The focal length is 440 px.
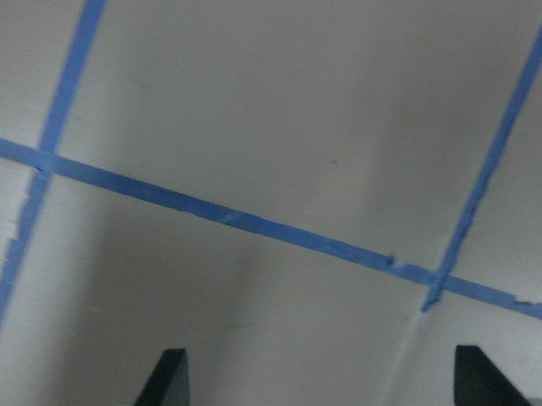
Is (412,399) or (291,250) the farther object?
(412,399)

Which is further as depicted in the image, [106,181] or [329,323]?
[329,323]

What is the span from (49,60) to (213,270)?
0.144 m

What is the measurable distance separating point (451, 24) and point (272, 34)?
10.4 centimetres

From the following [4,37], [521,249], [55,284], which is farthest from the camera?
[521,249]

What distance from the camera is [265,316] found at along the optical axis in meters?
0.266

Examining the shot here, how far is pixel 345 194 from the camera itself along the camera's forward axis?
25.9 cm

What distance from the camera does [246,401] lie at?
27.3 centimetres

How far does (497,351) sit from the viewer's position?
0.285m

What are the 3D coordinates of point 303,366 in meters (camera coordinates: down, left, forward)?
(0.102, -0.020, 0.273)

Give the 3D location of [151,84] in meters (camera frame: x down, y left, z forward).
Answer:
(-0.065, 0.065, 0.239)

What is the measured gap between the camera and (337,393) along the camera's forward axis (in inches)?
10.96

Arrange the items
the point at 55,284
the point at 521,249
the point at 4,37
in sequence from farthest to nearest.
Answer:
the point at 521,249
the point at 55,284
the point at 4,37

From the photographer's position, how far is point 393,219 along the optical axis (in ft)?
0.865

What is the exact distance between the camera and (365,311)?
0.271m

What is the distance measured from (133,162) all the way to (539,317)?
0.905 feet

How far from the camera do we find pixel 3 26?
22.8 cm

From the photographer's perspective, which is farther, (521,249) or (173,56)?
(521,249)

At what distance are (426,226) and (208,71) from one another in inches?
6.24

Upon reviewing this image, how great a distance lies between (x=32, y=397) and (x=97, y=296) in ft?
0.237

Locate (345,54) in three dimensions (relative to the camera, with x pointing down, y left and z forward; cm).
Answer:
(-8.5, -4.2, 24.6)

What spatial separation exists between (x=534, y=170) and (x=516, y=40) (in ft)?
0.264

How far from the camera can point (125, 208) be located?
248 millimetres
